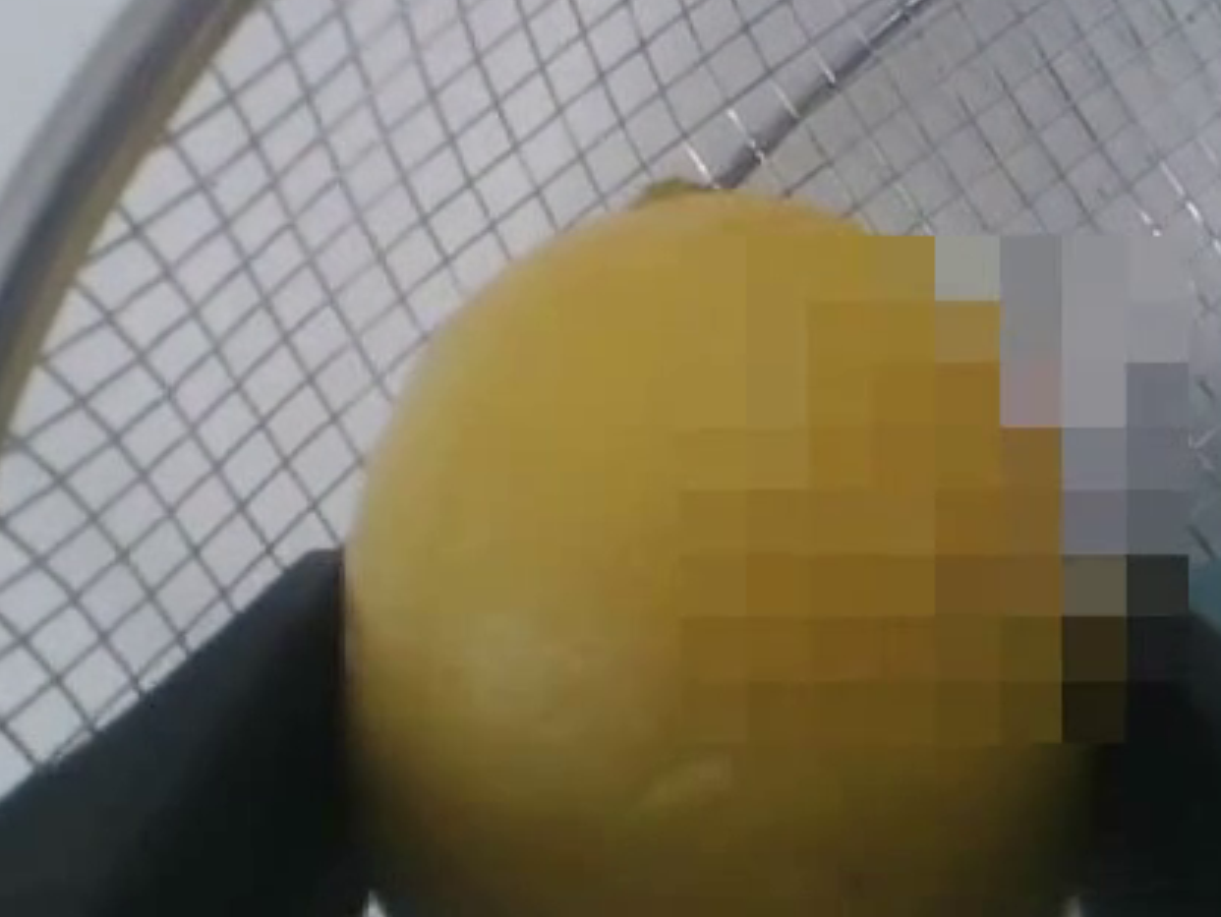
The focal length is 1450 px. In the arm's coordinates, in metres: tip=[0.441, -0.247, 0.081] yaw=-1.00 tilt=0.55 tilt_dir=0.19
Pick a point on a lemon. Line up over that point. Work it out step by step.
Lemon: pixel (670, 600)
Going straight down, the gripper lands at: (713, 652)
Gap right in the image ~ -0.010 m
Gap up in the image ~ 0.006 m
Image right, in the arm's axes = (cos(yaw), sin(yaw)) = (cos(-1.00), sin(-1.00)) = (0.540, -0.841)
Image up, in the arm's axes = (-sin(yaw), cos(yaw)) = (0.841, 0.540)
Move = gap right * image right + gap up * image up = -0.010 * (0.540, -0.841) + 0.006 * (0.841, 0.540) = (0.000, 0.012) m
Goal = tip + move = (0.441, -0.247) + (0.000, 0.012) = (0.441, -0.235) m
Distance to move = sqrt(0.000**2 + 0.012**2) = 0.012 m
Lined up already (within 0.02 m)? 0.012 < 0.02, so yes
